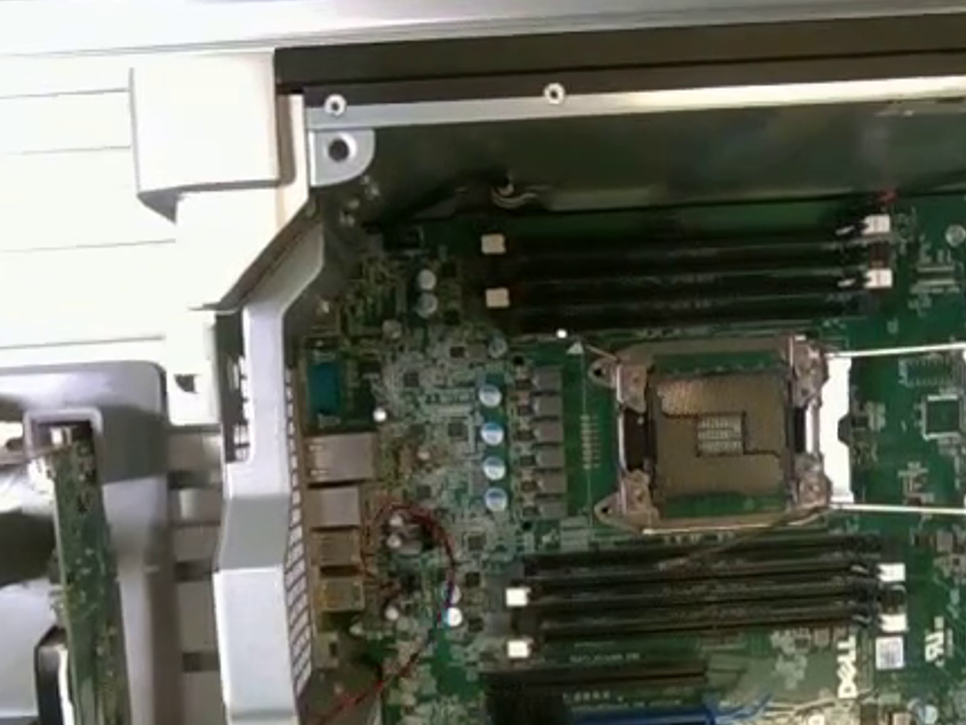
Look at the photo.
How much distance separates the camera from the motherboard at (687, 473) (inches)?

14.1 inches

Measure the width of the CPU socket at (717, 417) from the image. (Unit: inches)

3.2 inches

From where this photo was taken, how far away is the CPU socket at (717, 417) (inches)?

14.0 inches

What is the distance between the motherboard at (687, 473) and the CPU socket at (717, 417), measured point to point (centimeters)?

2.5 centimeters

